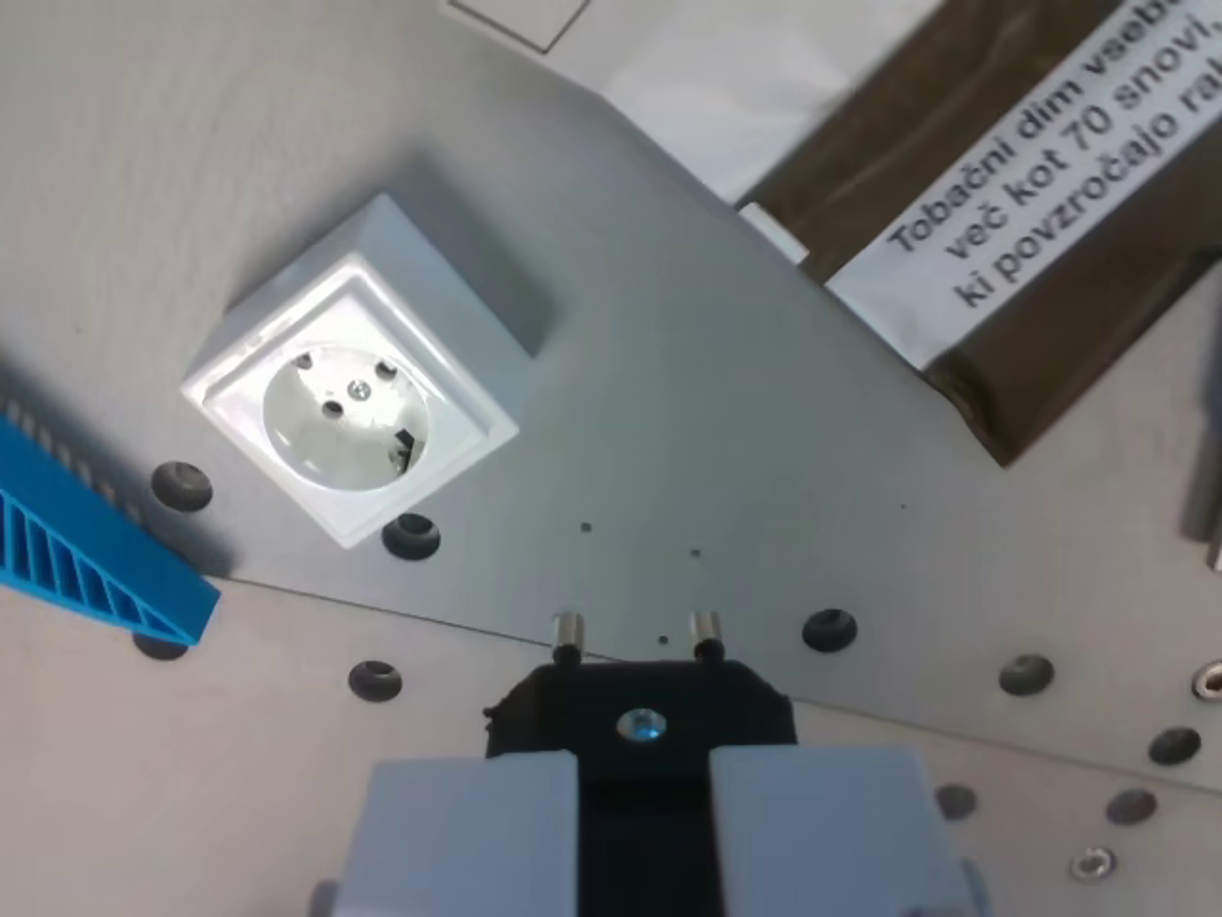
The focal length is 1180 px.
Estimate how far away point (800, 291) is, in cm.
32.6
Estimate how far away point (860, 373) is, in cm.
33.8
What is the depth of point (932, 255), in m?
0.309
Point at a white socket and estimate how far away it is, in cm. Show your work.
Location: (363, 377)
Edge pixels: (261, 469), (469, 289)
Span in pixels = √((469 - 261)² + (469 - 289)²) = 275 px
Real span ≈ 7.2 cm
Distance from the camera = focal length × real span / span in pixels = 1180 × 7.2 / 275 = 30.9 cm
